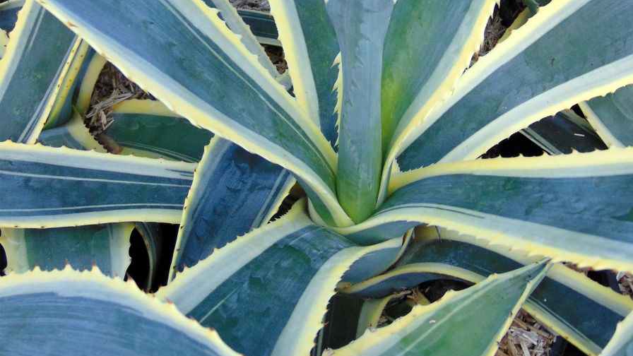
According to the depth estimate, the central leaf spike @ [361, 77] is 80 centimeters from the camera.
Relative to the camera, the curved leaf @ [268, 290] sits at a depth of 84 centimeters.
